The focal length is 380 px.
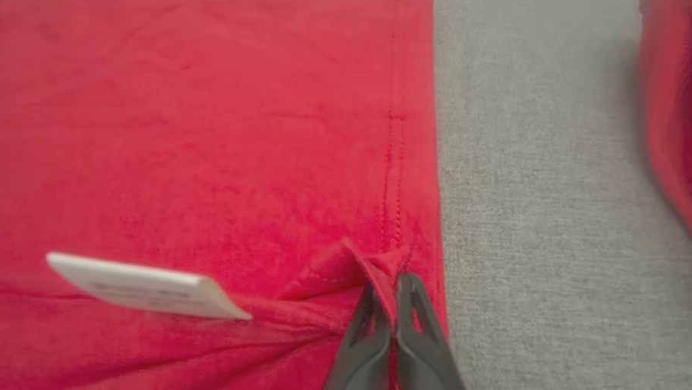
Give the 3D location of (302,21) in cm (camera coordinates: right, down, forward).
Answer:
(-1.9, -7.8, 18.9)

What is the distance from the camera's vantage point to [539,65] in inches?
6.58

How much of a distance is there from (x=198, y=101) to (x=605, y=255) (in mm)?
160

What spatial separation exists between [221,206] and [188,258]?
0.020 meters

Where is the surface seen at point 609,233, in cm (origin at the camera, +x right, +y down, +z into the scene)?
(8.8, 1.2, 11.6)

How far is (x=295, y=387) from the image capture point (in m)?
0.096

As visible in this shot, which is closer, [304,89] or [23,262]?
[23,262]

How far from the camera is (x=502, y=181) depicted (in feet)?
0.430

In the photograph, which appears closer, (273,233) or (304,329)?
(304,329)

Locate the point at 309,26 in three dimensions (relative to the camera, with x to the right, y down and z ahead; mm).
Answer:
(-16, -76, 187)

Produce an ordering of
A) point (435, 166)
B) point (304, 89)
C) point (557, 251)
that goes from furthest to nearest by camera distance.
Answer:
point (304, 89)
point (435, 166)
point (557, 251)

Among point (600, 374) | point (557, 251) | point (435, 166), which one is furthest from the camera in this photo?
point (435, 166)

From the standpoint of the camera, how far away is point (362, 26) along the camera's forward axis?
184mm

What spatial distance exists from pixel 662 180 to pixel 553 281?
0.058 m

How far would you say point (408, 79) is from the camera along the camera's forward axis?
16.2 cm

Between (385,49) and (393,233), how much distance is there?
9.3 centimetres

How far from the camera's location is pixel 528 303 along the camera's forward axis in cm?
10.5

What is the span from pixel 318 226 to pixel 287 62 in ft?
0.275

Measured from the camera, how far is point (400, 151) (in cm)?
14.0

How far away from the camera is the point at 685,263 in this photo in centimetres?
10.7

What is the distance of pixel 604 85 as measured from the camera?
0.157m

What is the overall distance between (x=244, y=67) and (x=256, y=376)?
0.127 metres

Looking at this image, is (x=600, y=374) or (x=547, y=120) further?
(x=547, y=120)
